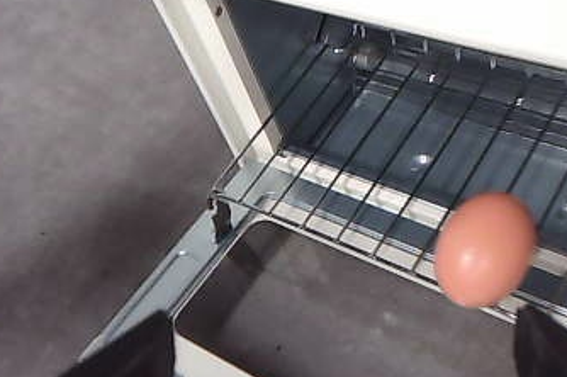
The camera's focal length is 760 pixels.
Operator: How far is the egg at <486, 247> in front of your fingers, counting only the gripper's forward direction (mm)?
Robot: About 216 mm, forward only.
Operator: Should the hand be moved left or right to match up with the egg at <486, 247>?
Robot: I'd say right.
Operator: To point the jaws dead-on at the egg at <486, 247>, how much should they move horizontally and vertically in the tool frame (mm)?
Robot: Go 67 mm right and 102 mm down.
